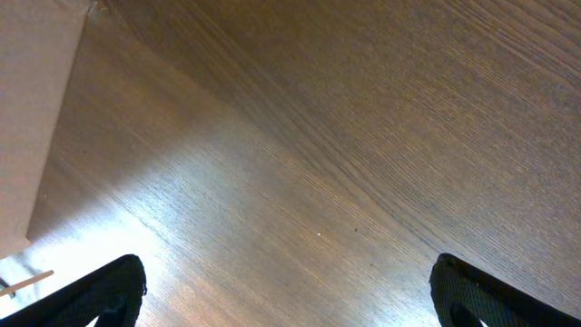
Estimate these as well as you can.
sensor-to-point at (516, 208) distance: 24.6 centimetres
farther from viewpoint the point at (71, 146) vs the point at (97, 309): The point at (71, 146)
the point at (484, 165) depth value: 24.5 centimetres
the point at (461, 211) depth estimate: 25.9 centimetres
